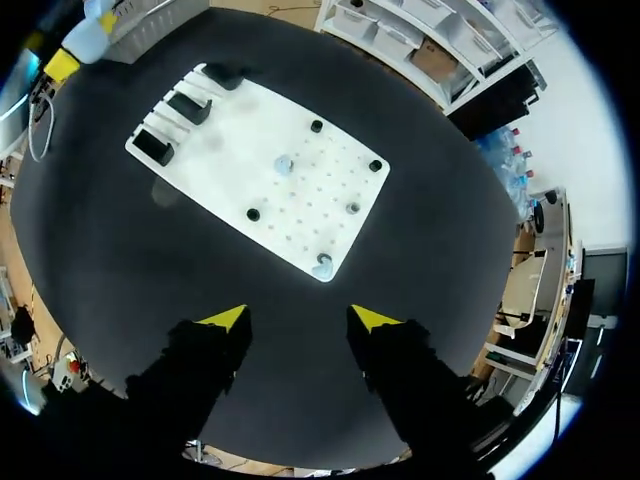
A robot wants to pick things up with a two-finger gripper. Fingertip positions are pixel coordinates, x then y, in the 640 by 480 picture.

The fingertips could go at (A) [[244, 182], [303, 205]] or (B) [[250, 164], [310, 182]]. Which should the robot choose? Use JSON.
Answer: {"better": "B", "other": "misses"}

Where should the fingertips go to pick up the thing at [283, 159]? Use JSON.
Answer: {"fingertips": [[262, 168], [298, 176]]}

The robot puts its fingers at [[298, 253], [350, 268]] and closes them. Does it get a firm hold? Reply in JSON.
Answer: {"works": true}

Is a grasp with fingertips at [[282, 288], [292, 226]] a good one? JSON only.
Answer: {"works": false, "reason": "misses"}

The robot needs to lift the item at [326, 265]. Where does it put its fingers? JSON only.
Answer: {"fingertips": [[311, 270], [338, 252]]}

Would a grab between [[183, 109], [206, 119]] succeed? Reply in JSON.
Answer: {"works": false, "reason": "too_narrow"}

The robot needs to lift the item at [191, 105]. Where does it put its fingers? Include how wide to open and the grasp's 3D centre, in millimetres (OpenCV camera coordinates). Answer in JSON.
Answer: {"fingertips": [[180, 127], [204, 101]], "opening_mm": 43, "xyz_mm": [-130, -136, 186]}

